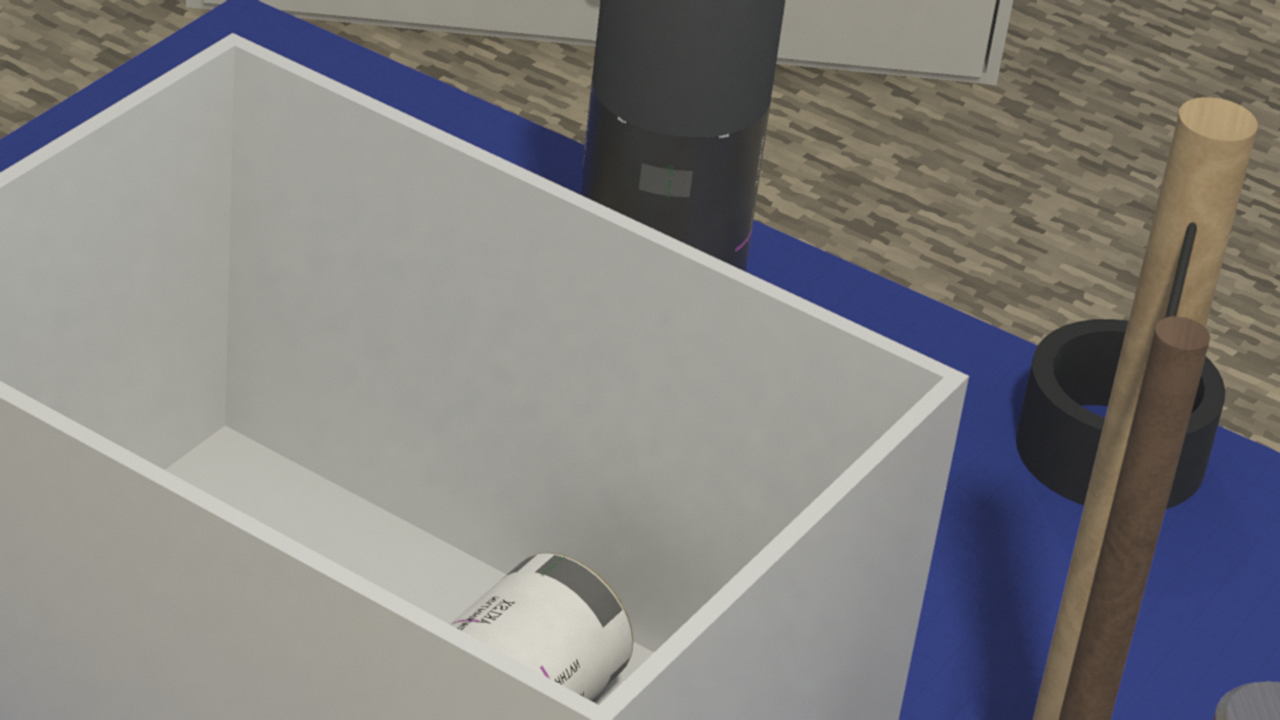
viewer distance to the spot at (1093, 243): 2.87m
depth reading for the spot at (557, 418): 1.40m
the spot at (24, 695) depth (from camera): 1.28m
the spot at (1044, 638) z distance from camera: 1.48m
greater camera distance (the spot at (930, 644), the spot at (786, 166)): the spot at (786, 166)
